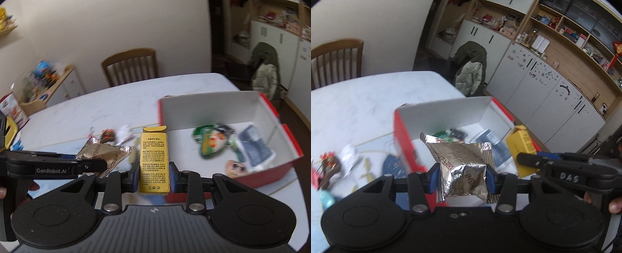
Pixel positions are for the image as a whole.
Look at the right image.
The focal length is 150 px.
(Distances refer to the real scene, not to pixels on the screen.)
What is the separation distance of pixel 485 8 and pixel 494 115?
260.5 cm

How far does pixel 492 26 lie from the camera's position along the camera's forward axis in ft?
6.04

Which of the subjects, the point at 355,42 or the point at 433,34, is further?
the point at 433,34

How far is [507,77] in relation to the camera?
184.0 centimetres

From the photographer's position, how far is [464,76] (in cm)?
131.9

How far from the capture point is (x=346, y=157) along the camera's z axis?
0.21 m

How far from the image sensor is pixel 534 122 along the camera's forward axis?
1778 millimetres

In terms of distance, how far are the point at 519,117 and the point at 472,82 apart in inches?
36.43

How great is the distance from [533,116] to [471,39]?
1518mm

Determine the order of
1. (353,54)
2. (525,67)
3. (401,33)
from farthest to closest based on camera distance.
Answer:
(525,67) → (401,33) → (353,54)

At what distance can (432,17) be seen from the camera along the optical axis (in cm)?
217.5

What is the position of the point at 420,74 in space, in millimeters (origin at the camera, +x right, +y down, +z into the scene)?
(-178, -238, 544)

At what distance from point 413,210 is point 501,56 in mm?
2114

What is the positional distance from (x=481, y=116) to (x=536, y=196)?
0.39 m

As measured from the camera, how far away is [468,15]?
1.88m

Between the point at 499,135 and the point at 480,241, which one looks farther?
the point at 499,135

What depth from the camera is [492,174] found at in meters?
0.12

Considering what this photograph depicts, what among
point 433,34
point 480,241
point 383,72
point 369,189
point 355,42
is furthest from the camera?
point 433,34

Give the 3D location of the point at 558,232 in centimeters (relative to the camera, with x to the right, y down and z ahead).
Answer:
(3.6, 3.8, 3.7)

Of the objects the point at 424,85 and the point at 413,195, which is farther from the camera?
the point at 424,85

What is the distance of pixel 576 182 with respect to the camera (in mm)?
105

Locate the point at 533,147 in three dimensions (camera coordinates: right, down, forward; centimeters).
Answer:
(10.5, 2.2, 20.3)

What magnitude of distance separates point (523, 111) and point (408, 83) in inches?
67.06
